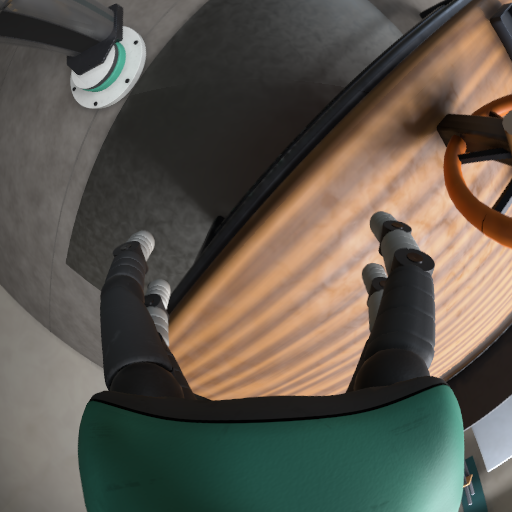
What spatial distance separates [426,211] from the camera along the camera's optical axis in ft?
0.766

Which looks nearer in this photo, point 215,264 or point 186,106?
point 215,264

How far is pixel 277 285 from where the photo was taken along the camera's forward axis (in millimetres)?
290

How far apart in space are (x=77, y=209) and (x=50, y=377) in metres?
1.984

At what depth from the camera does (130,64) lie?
0.676 metres

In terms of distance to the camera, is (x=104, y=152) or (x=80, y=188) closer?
(x=104, y=152)

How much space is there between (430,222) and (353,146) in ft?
0.516

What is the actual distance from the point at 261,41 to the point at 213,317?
3.676 ft

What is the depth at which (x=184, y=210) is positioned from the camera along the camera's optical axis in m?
1.108

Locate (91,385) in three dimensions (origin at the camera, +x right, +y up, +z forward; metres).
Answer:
(-1.869, -1.472, 1.778)

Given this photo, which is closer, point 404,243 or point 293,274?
point 404,243

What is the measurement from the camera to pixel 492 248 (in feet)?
0.845

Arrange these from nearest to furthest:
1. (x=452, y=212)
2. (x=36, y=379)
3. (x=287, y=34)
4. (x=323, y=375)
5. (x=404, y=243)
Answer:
(x=404, y=243), (x=452, y=212), (x=323, y=375), (x=287, y=34), (x=36, y=379)

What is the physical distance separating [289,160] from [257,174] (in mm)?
816

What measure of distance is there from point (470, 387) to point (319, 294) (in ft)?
2.607

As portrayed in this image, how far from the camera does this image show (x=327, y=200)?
233mm

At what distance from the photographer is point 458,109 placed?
15.9cm

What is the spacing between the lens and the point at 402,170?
210 millimetres

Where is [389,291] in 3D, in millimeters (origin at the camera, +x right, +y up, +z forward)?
(42, -11, 62)

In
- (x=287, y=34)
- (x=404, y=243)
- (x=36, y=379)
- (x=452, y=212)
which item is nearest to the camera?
(x=404, y=243)

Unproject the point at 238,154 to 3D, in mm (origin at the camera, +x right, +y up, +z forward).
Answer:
(-81, 471, 971)

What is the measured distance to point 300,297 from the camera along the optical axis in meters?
0.301

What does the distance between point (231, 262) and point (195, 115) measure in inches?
36.17
